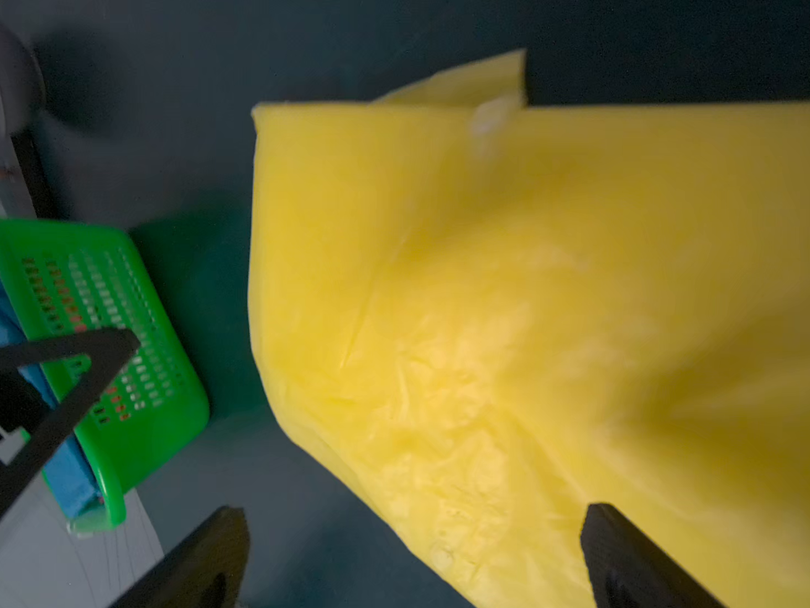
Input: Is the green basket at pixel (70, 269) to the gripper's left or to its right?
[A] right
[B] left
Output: B
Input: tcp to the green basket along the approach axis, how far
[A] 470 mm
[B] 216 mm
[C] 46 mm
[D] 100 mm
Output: B
